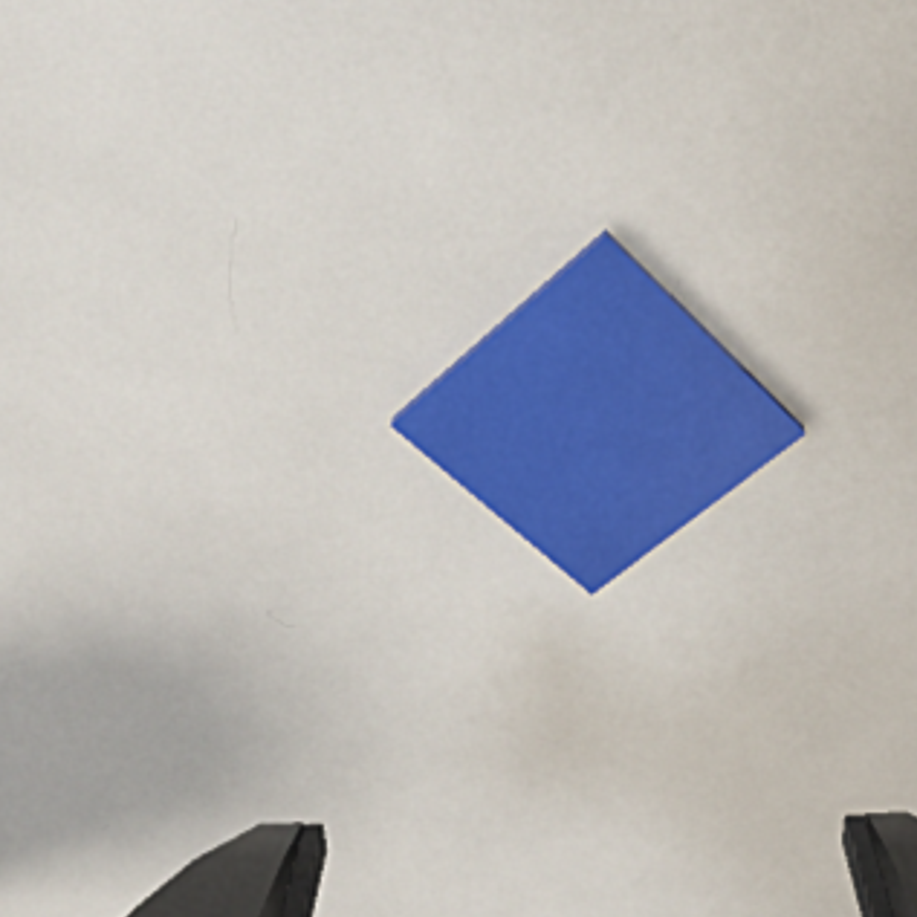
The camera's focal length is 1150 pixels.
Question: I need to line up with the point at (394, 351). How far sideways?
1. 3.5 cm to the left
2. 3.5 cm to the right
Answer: 1.

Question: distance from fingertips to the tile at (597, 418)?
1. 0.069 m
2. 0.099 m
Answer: 2.

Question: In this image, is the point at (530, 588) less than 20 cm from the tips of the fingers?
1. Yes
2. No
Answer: 1.

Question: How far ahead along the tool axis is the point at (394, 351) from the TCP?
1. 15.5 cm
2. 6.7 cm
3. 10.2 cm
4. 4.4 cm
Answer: 3.

